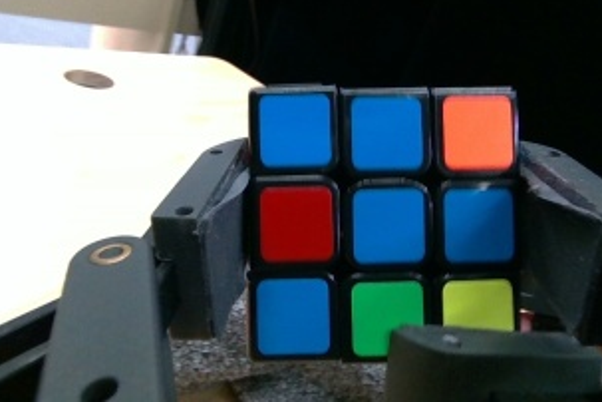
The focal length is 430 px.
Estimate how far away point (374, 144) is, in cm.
9.6
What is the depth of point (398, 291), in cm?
9.2
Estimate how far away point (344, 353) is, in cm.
9.2
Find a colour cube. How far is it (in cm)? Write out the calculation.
Position in the image: (384, 186)
Edges: (382, 88), (382, 359)
Apparent size = 359 - 88 = 271 px
Physical size ~ 5.9 cm
Depth = focal length * physical size / apparent size = 430 * 5.9 / 271 = 9.4 cm
